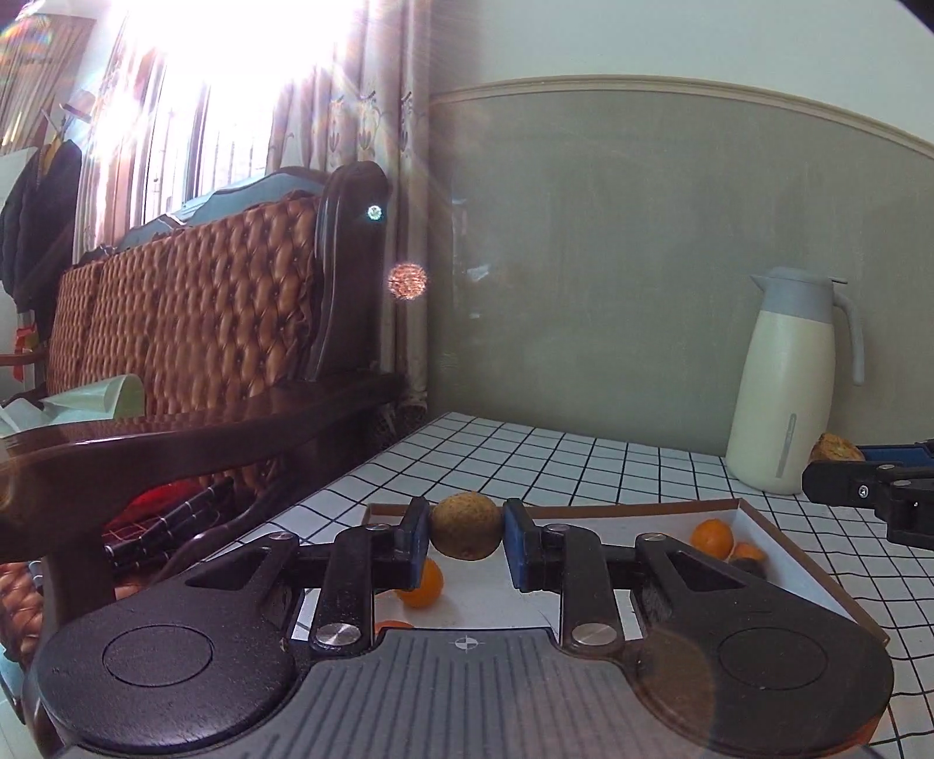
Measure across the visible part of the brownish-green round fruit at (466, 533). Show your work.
Physical span ≈ 2.3 cm
Edge pixels: (466, 491), (466, 560)
Span in pixels = 560 − 491 = 69 px
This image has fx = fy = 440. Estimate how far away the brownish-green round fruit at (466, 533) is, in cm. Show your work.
Depth = focal length × physical span ÷ span in pixels = 440 × 2.3 ÷ 69 = 14.7 cm
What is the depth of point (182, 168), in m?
1.082
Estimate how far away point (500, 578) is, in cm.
31.0
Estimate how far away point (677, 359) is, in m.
0.584
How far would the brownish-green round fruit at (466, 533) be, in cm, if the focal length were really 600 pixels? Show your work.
Depth = focal length × physical span ÷ span in pixels = 600 × 2.3 ÷ 69 = 20.0 cm
